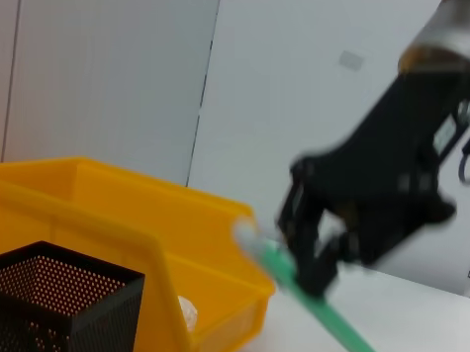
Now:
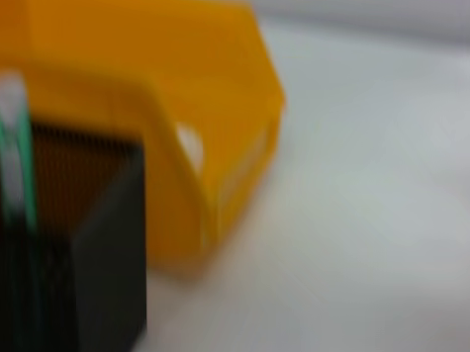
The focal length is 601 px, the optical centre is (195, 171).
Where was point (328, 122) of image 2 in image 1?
[313, 349]
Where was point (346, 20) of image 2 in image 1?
[344, 270]
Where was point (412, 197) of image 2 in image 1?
out of view
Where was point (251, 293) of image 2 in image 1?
out of view
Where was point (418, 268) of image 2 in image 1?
out of view
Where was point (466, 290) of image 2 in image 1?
out of view
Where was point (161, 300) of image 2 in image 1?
out of view
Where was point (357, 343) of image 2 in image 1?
out of view
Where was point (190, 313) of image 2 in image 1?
out of view
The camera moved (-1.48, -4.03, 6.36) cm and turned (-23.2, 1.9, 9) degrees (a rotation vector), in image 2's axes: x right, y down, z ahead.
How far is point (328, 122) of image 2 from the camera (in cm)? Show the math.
Same point in image 1: (313, 349)
Lens distortion: small
Without the rotation = (313, 349) rotated by (23.2, -1.9, -9) degrees = (296, 83)
Disparity in y = 83 - 122 = -39 px
Pixels from centre = 83 - 171 = -88 px
Depth = (focal length · move down - pixels from centre · move ahead) / disparity = (601 · (-4.03) - (-88) · 6.36) / (-39) = (-2422.03 - (-559.68)) / (-39) = -1862.35 / (-39) = 47.8 cm
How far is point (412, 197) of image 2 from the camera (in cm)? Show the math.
Same point in image 1: out of view, so can't triangulate
Estimated depth ≈ 39.5 cm
